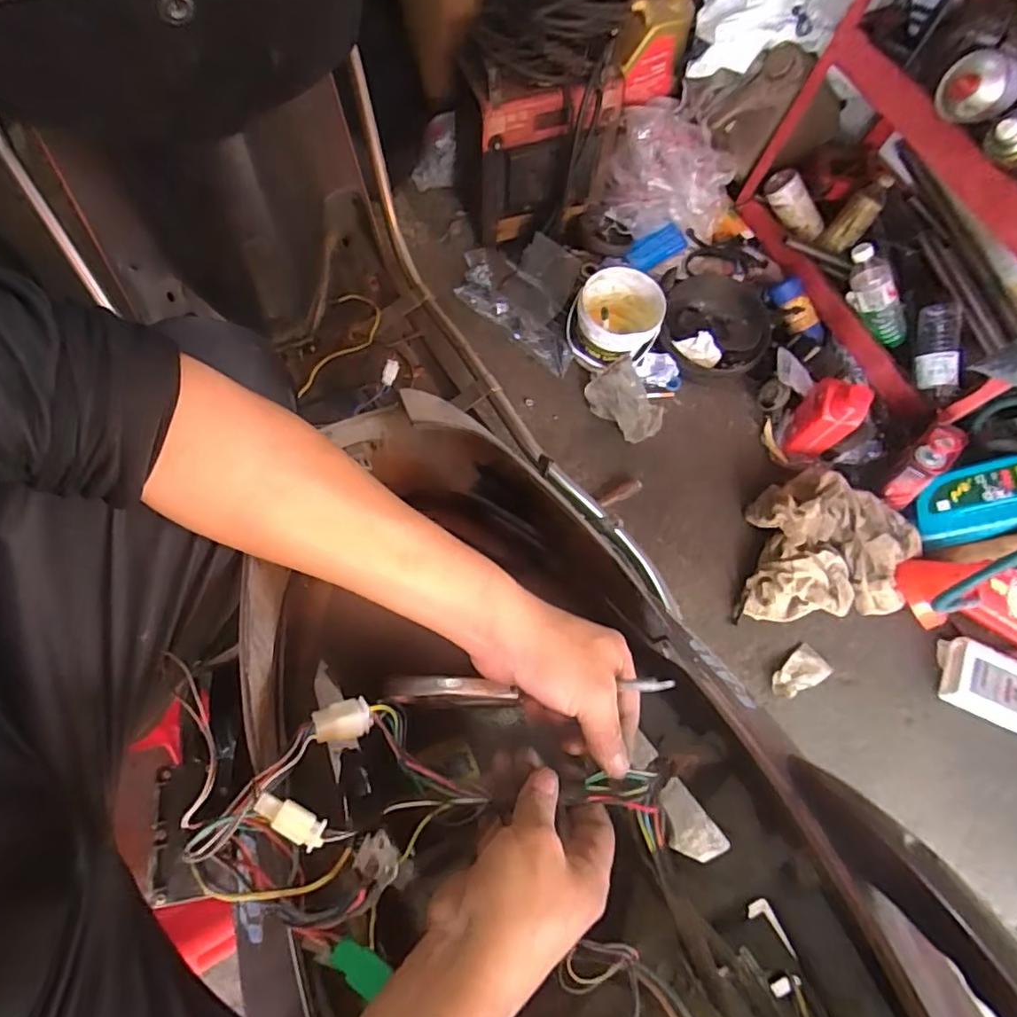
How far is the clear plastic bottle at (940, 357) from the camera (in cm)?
111.2
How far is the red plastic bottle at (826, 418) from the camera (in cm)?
110.9
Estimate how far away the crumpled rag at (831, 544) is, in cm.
109.3
